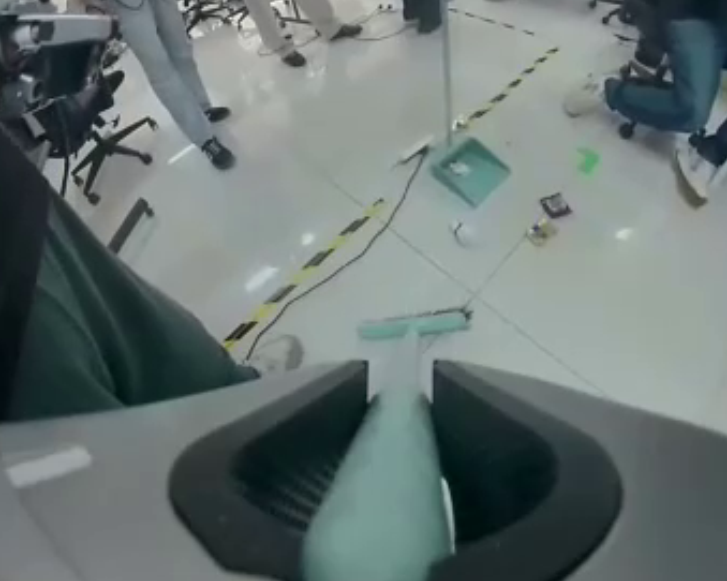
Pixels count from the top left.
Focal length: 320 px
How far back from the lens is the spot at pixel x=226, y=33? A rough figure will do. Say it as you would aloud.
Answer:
two hundred forty centimetres
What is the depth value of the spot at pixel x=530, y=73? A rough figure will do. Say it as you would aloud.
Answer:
one hundred thirty-three centimetres
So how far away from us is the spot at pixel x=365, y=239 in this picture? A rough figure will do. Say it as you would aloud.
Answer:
one hundred thirteen centimetres
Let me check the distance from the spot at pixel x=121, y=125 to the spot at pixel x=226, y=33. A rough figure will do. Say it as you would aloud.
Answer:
one hundred forty centimetres
